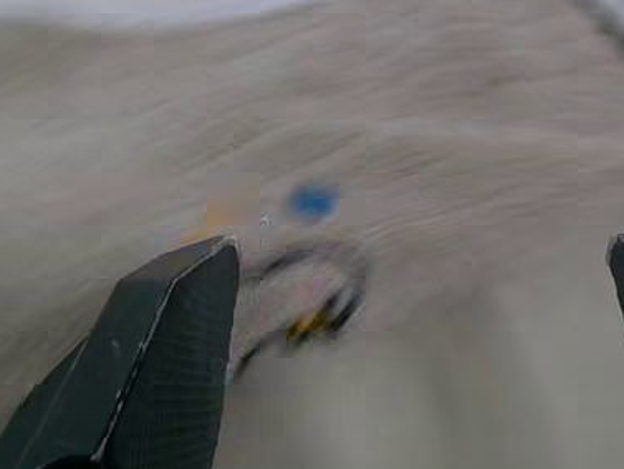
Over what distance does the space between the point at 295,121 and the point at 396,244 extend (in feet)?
0.129

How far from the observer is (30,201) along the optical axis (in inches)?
5.12

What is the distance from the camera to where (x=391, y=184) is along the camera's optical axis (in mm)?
142

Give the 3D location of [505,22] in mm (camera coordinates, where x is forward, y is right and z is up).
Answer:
(190, 58, 64)

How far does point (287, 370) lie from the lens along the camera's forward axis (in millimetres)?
119

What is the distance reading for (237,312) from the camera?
0.123 metres

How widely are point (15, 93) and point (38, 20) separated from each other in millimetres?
30

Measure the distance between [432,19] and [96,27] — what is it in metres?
0.093

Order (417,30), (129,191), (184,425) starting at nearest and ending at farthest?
(184,425) → (129,191) → (417,30)

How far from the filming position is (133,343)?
2.70 inches

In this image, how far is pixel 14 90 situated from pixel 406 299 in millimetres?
101

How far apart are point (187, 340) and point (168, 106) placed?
0.086 m

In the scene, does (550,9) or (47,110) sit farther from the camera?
(550,9)

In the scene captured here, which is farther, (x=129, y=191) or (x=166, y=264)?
(x=129, y=191)

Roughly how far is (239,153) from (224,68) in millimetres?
30

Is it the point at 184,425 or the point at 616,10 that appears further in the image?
the point at 616,10

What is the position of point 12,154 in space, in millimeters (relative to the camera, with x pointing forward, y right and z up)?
(139, -62, 17)

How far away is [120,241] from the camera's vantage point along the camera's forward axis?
5.02 inches

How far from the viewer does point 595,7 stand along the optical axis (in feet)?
0.648

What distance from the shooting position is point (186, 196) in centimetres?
13.7

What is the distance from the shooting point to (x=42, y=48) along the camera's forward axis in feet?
0.539

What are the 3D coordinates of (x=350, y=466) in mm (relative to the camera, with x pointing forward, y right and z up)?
(110, 6, -38)

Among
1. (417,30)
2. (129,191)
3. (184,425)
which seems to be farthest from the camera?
(417,30)
